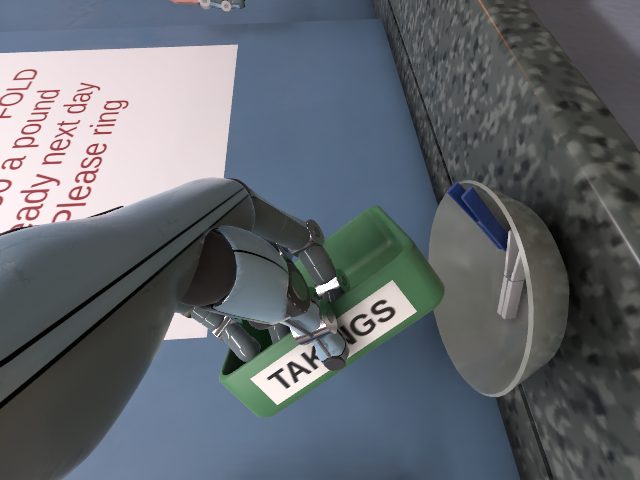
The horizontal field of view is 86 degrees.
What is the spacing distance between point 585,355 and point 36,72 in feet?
2.543

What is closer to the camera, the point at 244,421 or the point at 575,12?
the point at 244,421

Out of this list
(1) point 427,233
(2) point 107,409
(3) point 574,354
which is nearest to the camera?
(2) point 107,409

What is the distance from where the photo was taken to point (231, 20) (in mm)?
684

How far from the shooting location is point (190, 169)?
438 millimetres

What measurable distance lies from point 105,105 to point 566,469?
0.654m

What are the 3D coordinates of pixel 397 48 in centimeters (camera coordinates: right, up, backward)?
(12.7, 31.4, -56.1)

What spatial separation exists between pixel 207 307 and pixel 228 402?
8.83 inches

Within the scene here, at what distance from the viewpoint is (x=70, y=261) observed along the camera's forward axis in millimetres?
62

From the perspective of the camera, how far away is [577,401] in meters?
0.214

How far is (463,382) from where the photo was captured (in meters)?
0.306

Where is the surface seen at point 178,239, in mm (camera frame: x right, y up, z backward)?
(-37, 0, -90)

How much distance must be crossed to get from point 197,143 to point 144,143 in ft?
0.235

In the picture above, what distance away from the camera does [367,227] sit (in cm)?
28.1

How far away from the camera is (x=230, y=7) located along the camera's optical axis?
0.559 m

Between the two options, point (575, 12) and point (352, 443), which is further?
point (575, 12)

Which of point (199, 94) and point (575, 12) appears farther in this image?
point (575, 12)

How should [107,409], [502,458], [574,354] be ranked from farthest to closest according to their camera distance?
[502,458], [574,354], [107,409]

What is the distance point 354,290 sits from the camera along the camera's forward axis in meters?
0.181

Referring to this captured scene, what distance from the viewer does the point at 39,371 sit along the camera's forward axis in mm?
50

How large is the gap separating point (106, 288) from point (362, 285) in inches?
5.24

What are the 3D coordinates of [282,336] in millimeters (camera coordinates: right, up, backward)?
(-22, -56, -199)

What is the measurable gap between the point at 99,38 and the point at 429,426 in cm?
76.1
